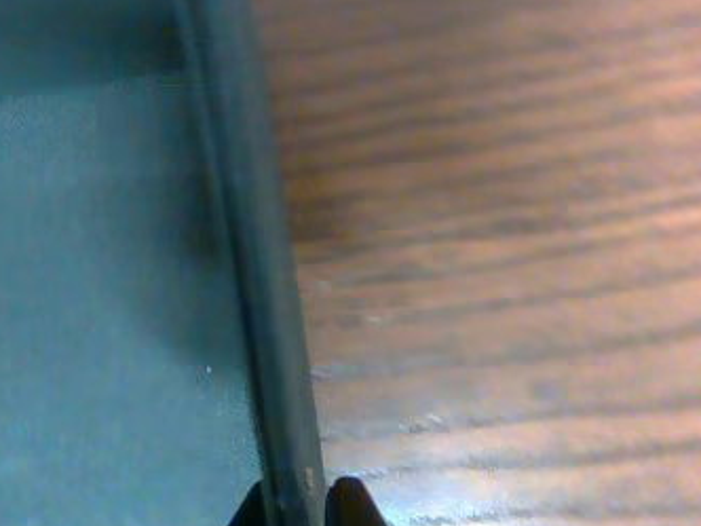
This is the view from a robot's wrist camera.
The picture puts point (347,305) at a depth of 5.6 in.
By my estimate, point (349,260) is 5.6 in from the camera.
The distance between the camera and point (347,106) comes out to 5.5 in.
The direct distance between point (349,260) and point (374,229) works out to 0.3 in.
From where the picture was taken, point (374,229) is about 5.6 in away.
